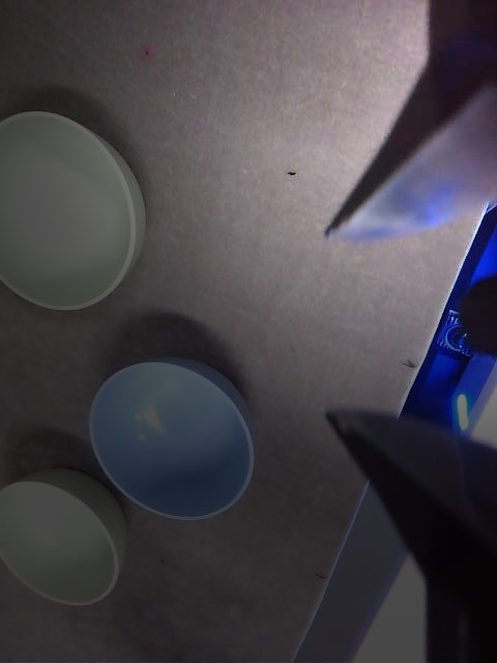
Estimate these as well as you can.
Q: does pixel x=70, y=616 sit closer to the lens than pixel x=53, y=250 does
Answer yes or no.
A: No
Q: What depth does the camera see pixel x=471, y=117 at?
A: Somewhere near 7.2 cm.
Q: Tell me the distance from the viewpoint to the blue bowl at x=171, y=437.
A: Approximately 42.4 cm.
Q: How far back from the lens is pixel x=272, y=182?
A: Maybe 33.6 cm.
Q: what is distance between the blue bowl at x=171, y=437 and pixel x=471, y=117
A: The distance is about 39.1 cm.
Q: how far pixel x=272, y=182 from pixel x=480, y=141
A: They're about 26.7 cm apart.
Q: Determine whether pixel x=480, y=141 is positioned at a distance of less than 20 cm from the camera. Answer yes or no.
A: Yes
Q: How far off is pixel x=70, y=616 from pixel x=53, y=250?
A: That's roughly 43.0 cm.
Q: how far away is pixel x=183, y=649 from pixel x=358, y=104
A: It comes to 55.0 cm.
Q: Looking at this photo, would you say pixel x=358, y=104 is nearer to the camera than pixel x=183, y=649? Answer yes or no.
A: Yes
